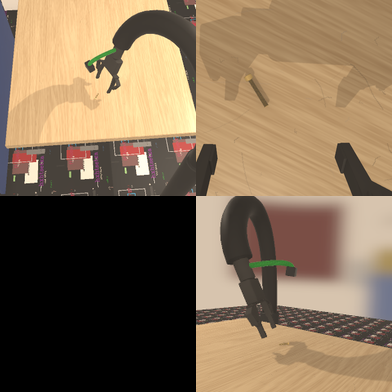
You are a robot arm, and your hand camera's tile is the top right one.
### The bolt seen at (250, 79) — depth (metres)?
0.172

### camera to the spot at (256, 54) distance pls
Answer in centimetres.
17.5

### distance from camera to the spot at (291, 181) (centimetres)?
18.8

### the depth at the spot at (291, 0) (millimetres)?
173

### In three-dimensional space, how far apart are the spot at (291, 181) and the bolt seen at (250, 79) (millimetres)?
87

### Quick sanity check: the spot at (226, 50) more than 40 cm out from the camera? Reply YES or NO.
NO.

